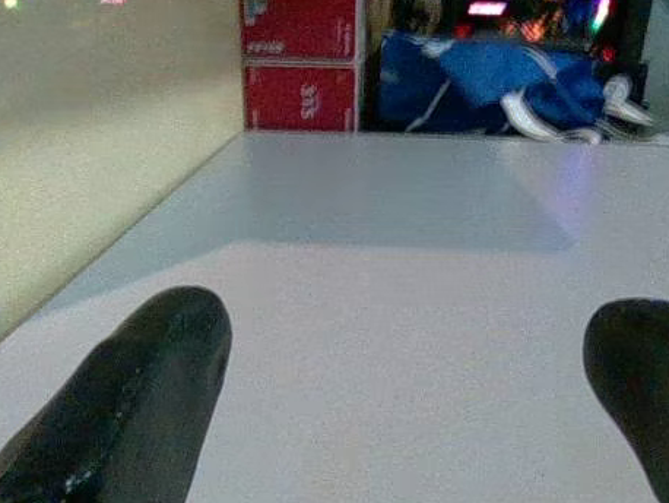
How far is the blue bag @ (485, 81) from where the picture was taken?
33.9 inches
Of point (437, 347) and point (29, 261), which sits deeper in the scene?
Point (29, 261)
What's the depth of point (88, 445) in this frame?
2.4 inches
